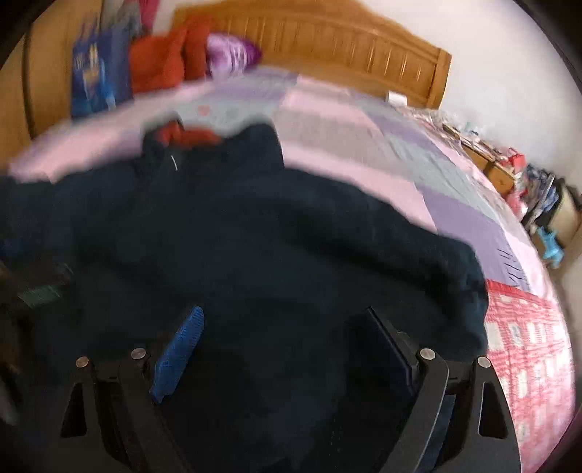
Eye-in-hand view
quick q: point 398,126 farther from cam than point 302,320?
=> Yep.
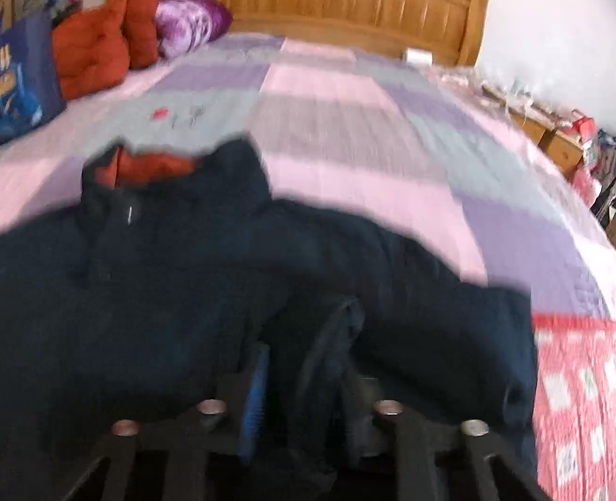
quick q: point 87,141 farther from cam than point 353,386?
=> Yep.
